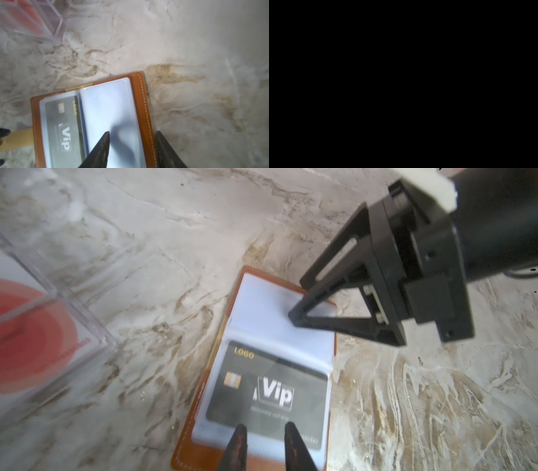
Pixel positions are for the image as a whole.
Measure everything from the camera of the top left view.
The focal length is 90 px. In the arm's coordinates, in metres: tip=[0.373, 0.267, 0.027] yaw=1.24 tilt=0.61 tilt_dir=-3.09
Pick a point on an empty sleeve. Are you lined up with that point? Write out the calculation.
Empty sleeve: at (109, 104)
Going straight down, the gripper lands at: (131, 135)
Offset right in the image ~ -0.025 m
Offset up in the image ~ 0.029 m
Image right, in the arm's axes = (cos(yaw), sin(yaw)) = (cos(1.24), sin(1.24)) = (0.325, 0.946)
Image up, in the arm's axes = (-sin(yaw), cos(yaw)) = (-0.946, 0.325)
Move = offset right * image right + offset up * image up = -0.025 * (0.325, 0.946) + 0.029 * (-0.946, 0.325) = (-0.036, -0.014) m
New position = tip + move = (0.373, 0.267) + (-0.036, -0.014) = (0.337, 0.253) m
Length of the move = sqrt((-0.036)**2 + (-0.014)**2) = 0.039 m
Lined up (within 0.02 m)? 0.039 >= 0.02, so no
